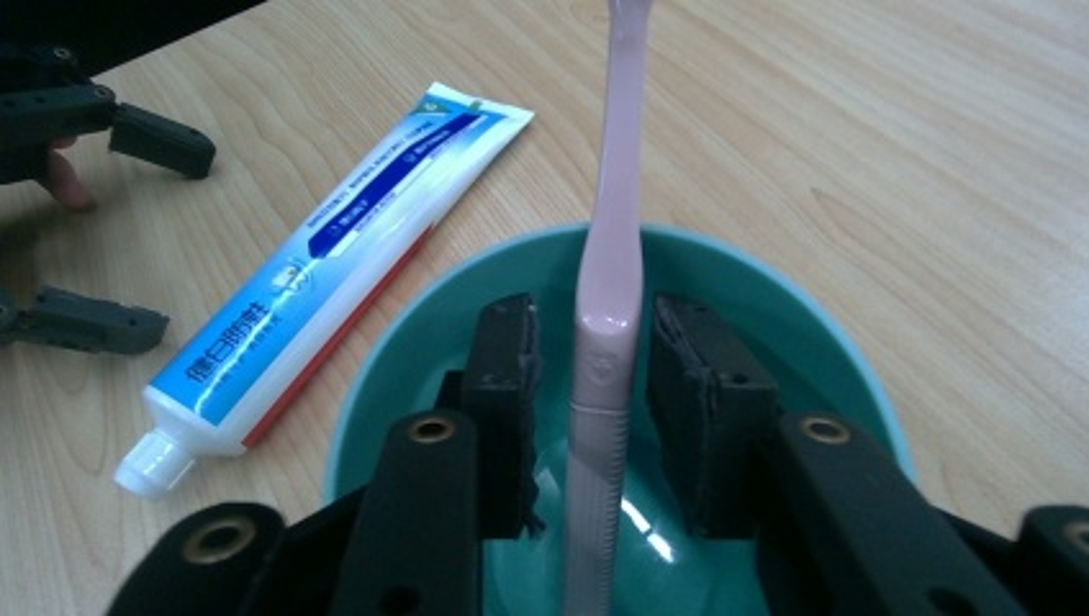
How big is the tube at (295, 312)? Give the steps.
Real span ~ 20.7 cm
Edge pixels: (130, 490), (491, 103)
Span in pixels = sqrt((491 - 130)**2 + (490 - 103)**2) = 529 px
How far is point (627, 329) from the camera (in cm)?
8.3
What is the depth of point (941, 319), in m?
0.194
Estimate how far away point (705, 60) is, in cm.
27.7
